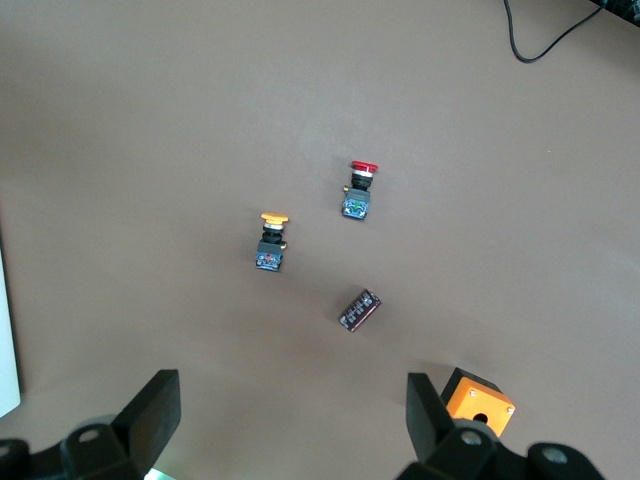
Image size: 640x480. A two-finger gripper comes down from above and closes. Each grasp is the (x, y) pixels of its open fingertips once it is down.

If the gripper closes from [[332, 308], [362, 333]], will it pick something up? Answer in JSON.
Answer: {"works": true}

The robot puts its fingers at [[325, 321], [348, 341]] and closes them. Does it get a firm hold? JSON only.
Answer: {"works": false, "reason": "misses"}

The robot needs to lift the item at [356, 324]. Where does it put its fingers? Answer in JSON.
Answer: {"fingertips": [[348, 298], [371, 319]]}

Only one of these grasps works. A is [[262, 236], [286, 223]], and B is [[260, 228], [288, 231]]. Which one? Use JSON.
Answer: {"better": "B", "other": "too_narrow"}

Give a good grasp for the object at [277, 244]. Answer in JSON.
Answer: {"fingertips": [[254, 238], [293, 244]]}

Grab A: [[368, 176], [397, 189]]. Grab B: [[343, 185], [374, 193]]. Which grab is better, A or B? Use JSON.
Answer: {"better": "B", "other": "finger_hits_object"}

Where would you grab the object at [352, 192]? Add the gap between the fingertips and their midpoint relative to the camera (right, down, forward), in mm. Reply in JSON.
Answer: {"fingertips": [[340, 186], [377, 194]], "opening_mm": 54, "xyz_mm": [52, -73, 554]}

